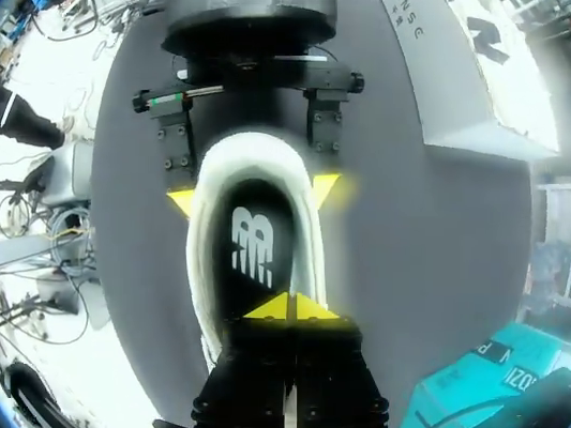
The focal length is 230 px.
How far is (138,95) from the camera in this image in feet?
0.344

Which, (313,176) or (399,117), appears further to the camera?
(399,117)

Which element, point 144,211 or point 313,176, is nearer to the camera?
point 313,176

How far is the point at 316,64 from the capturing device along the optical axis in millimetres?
109

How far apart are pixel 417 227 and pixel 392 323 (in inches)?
4.46

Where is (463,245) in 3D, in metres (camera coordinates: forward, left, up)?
(0.222, -0.226, -0.042)

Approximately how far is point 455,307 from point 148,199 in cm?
39.3

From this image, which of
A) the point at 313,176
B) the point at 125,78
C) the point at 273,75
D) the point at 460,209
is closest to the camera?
the point at 273,75

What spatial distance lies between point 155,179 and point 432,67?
0.304 meters

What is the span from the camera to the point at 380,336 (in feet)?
0.705

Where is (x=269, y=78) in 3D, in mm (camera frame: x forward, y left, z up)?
(110, 10, 75)

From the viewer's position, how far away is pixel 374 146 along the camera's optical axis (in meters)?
0.204

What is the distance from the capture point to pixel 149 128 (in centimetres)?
18.4

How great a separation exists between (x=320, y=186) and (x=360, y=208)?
0.224 ft

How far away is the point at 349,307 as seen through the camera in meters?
0.208

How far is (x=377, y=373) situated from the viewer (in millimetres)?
218

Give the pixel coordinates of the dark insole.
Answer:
(248, 199)

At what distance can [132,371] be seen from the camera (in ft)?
0.626
